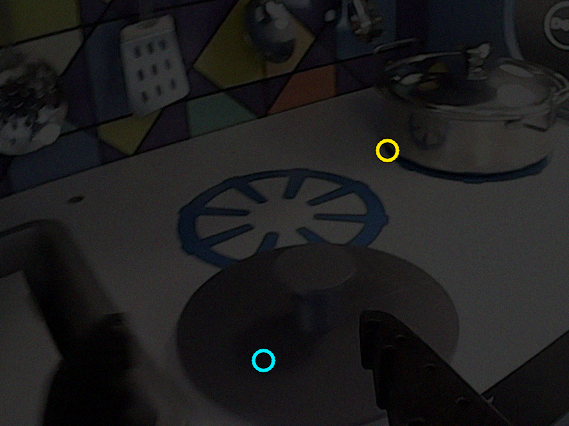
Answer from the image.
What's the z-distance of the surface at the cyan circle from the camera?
The surface at the cyan circle sits about 200 millimetres away.
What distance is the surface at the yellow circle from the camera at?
About 350 millimetres from the camera.
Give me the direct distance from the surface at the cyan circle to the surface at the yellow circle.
My estimate is 183 millimetres.
